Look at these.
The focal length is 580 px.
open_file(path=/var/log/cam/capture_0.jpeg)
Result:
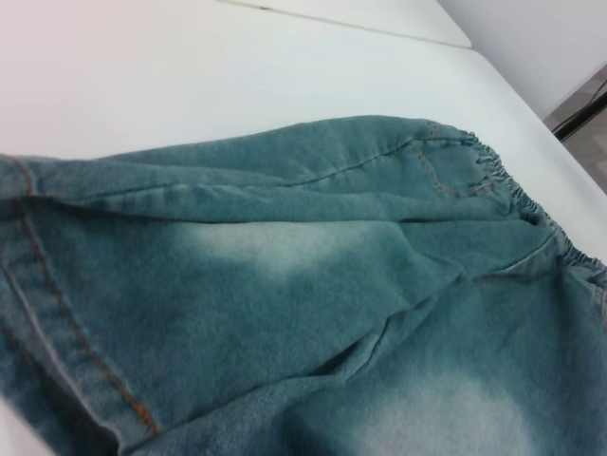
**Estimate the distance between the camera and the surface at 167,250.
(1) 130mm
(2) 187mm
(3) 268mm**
(3) 268mm

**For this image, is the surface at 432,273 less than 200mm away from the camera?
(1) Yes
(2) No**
(2) No

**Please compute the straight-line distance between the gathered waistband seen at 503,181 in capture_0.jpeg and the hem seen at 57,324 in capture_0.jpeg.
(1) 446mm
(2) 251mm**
(1) 446mm

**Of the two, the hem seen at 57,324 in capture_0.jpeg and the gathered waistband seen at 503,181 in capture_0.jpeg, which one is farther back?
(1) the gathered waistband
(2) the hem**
(1) the gathered waistband

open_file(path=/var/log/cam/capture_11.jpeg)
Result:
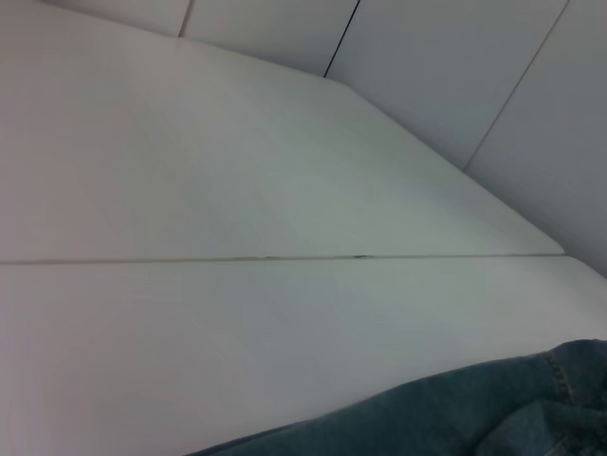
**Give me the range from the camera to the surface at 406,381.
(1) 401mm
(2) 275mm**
(1) 401mm

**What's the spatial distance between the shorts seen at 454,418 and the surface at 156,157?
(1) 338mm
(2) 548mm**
(1) 338mm

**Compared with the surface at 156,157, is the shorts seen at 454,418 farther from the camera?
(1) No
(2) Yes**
(1) No

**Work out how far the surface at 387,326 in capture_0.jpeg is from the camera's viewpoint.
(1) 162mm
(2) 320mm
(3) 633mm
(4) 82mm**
(2) 320mm

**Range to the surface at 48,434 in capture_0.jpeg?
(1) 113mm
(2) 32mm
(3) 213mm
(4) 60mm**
(3) 213mm

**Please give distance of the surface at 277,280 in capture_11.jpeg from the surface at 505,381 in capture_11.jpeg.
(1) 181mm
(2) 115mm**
(1) 181mm

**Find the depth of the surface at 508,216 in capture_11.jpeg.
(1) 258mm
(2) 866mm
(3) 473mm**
(2) 866mm

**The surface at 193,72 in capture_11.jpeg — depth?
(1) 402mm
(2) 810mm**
(2) 810mm

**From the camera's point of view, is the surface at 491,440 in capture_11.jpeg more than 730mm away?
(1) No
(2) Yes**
(1) No

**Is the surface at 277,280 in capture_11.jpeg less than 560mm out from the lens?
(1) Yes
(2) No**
(1) Yes

